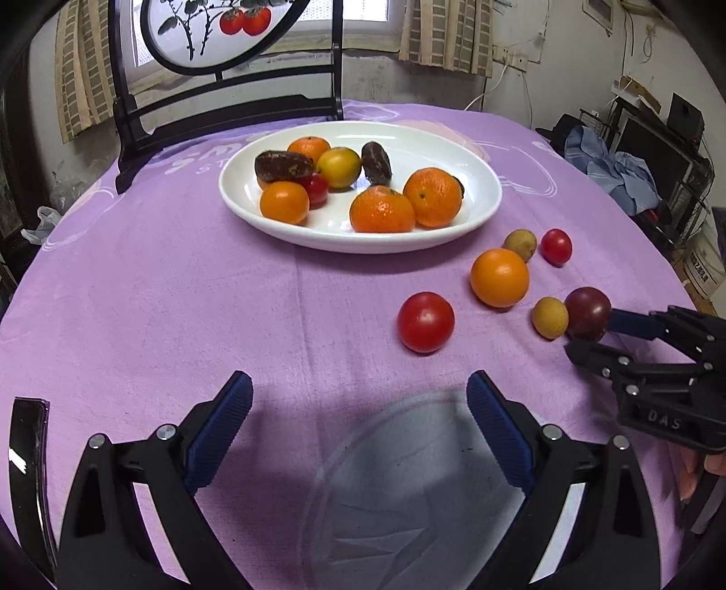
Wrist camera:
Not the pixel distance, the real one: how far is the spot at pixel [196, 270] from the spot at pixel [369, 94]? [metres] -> ~0.99 m
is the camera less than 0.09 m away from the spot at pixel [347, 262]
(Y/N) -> N
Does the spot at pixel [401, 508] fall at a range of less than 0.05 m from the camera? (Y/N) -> N
